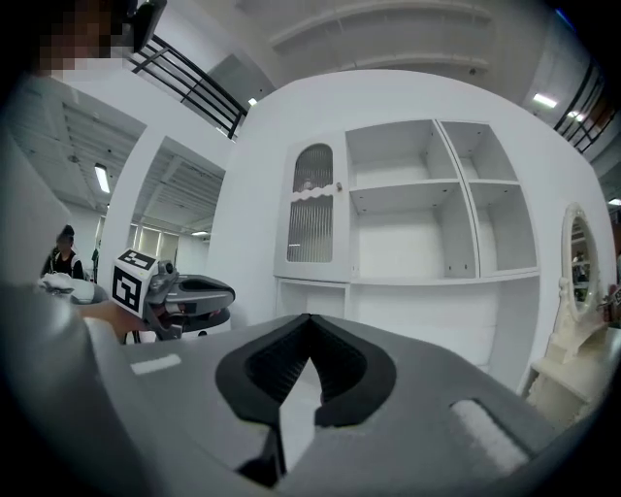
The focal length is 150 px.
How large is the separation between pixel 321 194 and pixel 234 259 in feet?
2.910

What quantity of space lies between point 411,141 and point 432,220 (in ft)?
1.263

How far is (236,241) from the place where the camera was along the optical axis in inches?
43.10

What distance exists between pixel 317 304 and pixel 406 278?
1.449 ft

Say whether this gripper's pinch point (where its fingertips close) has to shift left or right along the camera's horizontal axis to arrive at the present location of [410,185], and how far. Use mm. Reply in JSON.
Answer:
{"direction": "right", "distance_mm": 344}

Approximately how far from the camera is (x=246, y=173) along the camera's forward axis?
1.219m

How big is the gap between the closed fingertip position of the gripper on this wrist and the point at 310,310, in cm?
69.8

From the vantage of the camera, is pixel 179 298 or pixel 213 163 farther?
pixel 213 163

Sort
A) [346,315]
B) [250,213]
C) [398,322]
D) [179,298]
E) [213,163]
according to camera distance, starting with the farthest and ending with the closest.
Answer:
1. [213,163]
2. [250,213]
3. [398,322]
4. [346,315]
5. [179,298]

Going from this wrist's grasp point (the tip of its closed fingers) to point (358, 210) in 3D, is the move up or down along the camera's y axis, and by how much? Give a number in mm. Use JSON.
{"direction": "up", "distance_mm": 213}

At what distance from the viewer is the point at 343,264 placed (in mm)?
452

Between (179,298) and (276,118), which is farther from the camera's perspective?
(276,118)

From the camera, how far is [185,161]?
4.106ft

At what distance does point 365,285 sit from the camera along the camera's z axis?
63.6cm

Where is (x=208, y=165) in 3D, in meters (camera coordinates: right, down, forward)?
(-1.182, -0.918, 1.370)

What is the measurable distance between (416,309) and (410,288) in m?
0.092

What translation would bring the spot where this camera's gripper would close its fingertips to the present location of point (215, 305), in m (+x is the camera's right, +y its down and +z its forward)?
(-0.141, 0.041, 0.090)

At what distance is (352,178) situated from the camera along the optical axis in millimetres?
594

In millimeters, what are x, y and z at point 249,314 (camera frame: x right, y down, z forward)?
(-413, 470, 903)

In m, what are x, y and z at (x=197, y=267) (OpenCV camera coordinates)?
(-4.770, 0.948, 5.265)

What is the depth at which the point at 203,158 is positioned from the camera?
4.106 feet

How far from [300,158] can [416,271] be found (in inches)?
28.34

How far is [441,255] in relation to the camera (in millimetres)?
505

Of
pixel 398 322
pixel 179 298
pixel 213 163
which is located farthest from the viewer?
pixel 213 163

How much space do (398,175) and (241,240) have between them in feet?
3.650

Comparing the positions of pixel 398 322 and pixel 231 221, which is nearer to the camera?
pixel 398 322

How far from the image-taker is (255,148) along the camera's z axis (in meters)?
1.256
